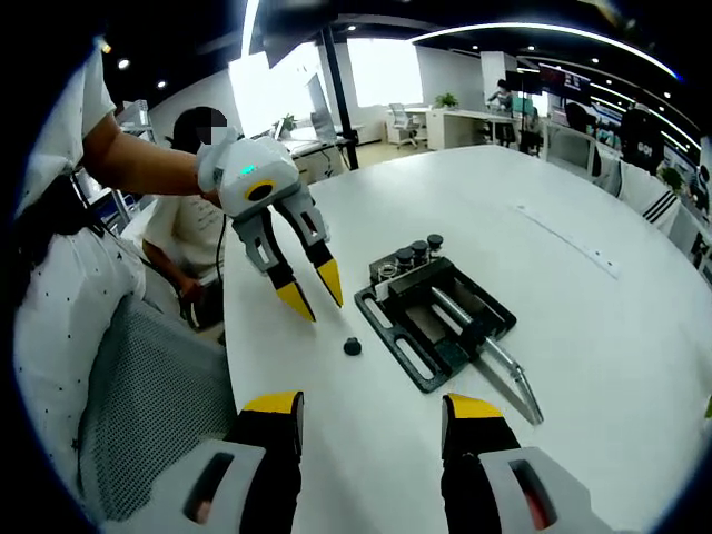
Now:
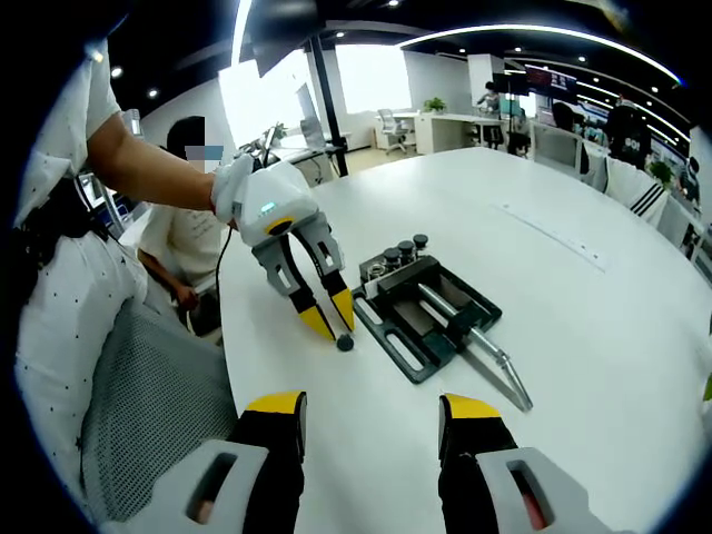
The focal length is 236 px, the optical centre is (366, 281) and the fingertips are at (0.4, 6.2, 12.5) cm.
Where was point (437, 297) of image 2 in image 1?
[451, 302]
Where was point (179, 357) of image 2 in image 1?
[178, 354]
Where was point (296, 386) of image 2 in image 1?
[294, 386]
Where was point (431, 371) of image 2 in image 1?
[441, 380]
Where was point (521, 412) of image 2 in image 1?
[531, 425]
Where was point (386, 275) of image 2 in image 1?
[398, 276]
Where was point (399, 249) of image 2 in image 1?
[413, 250]
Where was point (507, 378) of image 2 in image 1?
[520, 391]
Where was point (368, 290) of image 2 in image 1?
[379, 292]
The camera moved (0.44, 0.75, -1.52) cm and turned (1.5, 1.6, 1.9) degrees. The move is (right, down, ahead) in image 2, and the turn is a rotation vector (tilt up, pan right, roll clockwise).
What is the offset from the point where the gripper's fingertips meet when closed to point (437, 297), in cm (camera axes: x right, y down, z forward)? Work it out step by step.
Same point in image 1: (451, 302)
Lens distortion: small
Without the rotation = (451, 302) rotated by (-1.5, -1.6, -1.9) degrees = (445, 305)
Disparity in x = 445 − 437 = 8 px, too small to triangulate
Estimated depth ≈ 24.3 cm
Right of the camera ≈ 7.6 cm
Down from the camera ≈ 1.7 cm
From the fingertips = (right, down, depth) − fingertips = (7.6, 1.7, 24.3) − (0.4, 6.2, 12.5) = (7.2, -4.5, 11.8) cm
Between the fingers? no
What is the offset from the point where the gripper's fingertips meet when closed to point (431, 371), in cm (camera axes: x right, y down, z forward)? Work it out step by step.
Same point in image 1: (441, 380)
Lens distortion: too large to triangulate
Estimated depth ≈ 21.6 cm
Right of the camera ≈ 6.4 cm
Down from the camera ≈ 8.8 cm
From the fingertips = (right, down, depth) − fingertips = (6.4, 8.8, 21.6) − (0.4, 6.2, 12.5) = (6.0, 2.6, 9.1) cm
Between the fingers? no
